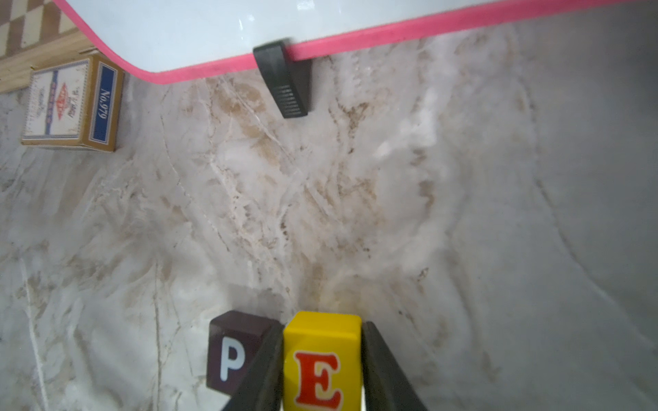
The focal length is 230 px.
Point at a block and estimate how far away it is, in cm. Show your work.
Pixel: (320, 337)
Edges: (283, 361), (361, 361)
Size in pixels = 361 - 283 = 78 px
True size ≈ 2.6 cm
Distance = focal length * true size / size in pixels = 230 * 2.6 / 78 = 7.7 cm
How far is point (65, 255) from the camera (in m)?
0.19
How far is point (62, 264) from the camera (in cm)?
18.9
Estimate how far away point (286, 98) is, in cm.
10.4
